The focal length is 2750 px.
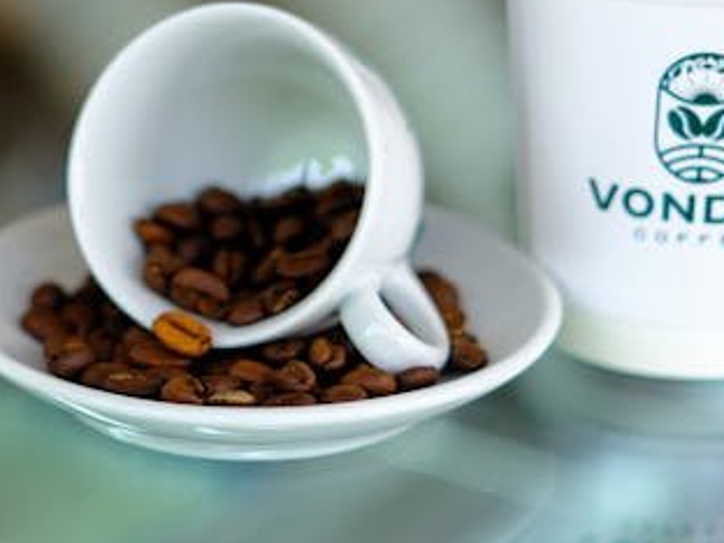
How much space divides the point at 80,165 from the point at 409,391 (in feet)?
0.38

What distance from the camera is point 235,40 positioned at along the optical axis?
2.35 ft

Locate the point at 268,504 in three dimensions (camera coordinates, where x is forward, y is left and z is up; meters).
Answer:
(0.68, 0.02, -0.06)

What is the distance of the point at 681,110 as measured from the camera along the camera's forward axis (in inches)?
27.7

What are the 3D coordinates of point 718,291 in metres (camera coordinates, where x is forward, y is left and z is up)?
(0.73, -0.09, -0.01)

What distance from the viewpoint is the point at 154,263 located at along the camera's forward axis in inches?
28.1

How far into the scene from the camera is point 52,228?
763mm

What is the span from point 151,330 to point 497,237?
12cm

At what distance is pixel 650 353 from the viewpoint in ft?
2.43

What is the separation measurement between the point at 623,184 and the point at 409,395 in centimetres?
11

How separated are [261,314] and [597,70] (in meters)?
0.11

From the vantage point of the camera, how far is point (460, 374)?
68 cm

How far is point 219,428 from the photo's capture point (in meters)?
0.65

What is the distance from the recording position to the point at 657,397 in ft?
2.42

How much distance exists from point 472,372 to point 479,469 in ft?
0.11

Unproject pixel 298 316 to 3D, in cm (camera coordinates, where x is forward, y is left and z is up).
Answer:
(67, 2, -1)

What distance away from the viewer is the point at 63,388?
0.66 metres
